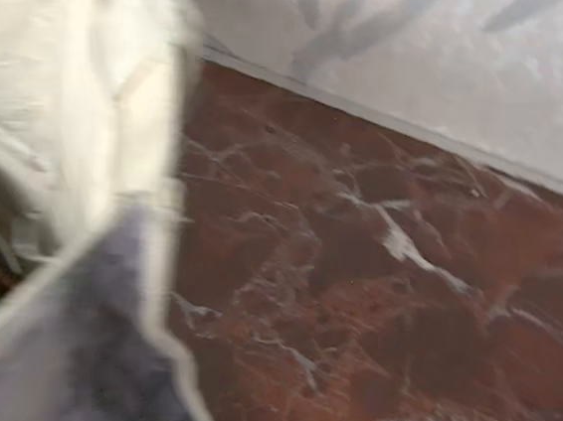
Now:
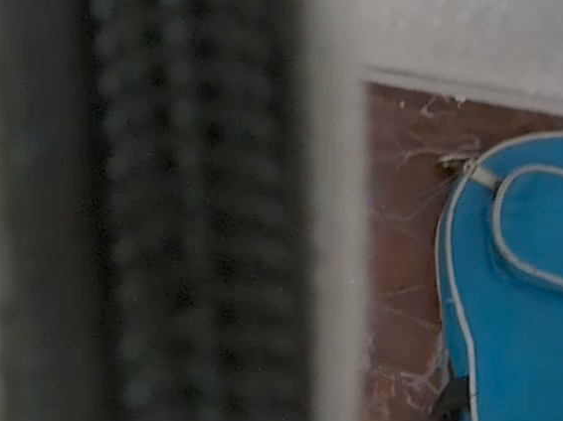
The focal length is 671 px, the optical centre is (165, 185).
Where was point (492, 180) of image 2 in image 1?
out of view
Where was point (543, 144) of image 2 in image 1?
out of view
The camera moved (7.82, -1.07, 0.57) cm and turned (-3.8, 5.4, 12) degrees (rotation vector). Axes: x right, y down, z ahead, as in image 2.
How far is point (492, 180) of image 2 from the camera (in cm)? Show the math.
In image 1: out of view, so can't triangulate
Estimated depth ~ 44.7 cm
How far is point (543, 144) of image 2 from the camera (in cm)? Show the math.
In image 1: out of view, so can't triangulate
Estimated depth ~ 46.5 cm
